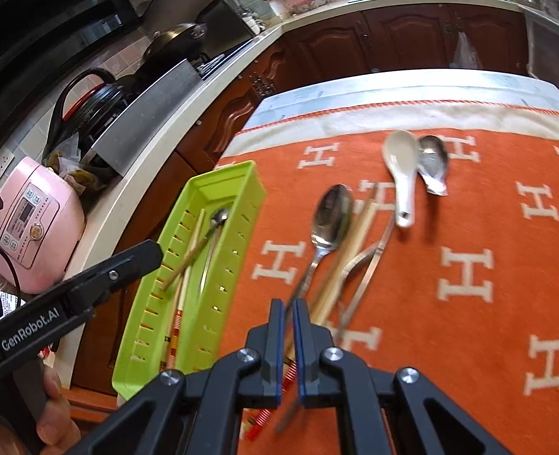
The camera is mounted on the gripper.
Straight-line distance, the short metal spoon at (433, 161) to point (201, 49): 86.0 centimeters.
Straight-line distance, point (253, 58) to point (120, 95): 40.6 centimeters.
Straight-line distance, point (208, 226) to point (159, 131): 27.7 centimeters.
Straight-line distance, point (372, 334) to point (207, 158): 49.4 centimeters.
